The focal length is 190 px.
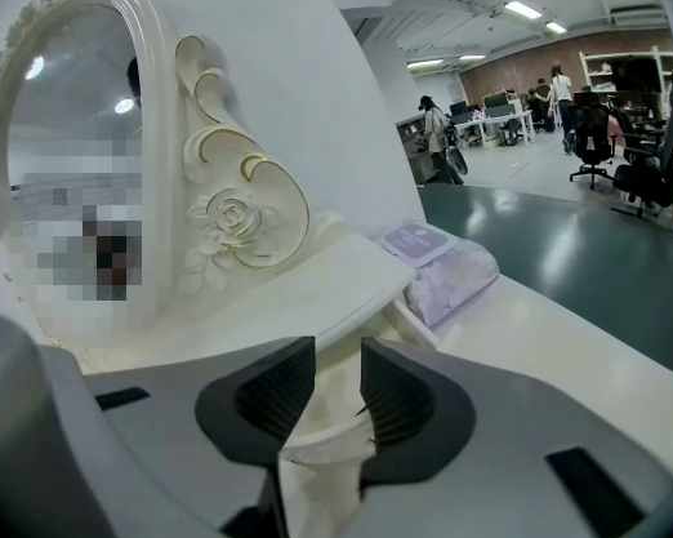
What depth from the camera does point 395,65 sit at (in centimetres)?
224.5

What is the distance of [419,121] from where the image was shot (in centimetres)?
256.6

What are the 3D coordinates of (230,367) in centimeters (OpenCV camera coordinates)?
(-3.9, 3.8, 6.5)

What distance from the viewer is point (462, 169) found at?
2.671m

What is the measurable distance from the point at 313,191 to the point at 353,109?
0.456 feet

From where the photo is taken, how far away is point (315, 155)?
0.772ft

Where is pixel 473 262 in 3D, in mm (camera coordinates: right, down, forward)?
(143, -3, 179)

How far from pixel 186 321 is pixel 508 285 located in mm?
431

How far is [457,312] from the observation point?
196mm

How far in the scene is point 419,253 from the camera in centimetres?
20.6

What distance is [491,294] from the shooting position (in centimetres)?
19.1

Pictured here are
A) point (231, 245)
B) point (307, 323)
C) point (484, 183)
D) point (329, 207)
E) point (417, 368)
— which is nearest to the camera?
point (417, 368)

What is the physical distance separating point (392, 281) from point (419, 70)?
16.198 ft

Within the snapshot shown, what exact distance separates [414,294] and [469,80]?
5.755 meters

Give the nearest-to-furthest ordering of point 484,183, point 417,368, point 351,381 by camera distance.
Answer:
point 417,368 → point 351,381 → point 484,183

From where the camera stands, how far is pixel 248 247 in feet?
0.741

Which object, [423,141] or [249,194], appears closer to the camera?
[249,194]

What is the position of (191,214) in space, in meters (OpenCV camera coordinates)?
(-0.173, -0.060, 0.195)

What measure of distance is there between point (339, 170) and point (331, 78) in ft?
0.459

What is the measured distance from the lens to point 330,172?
25.0 centimetres

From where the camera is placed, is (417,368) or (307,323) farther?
(307,323)

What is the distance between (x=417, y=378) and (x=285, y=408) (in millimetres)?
58
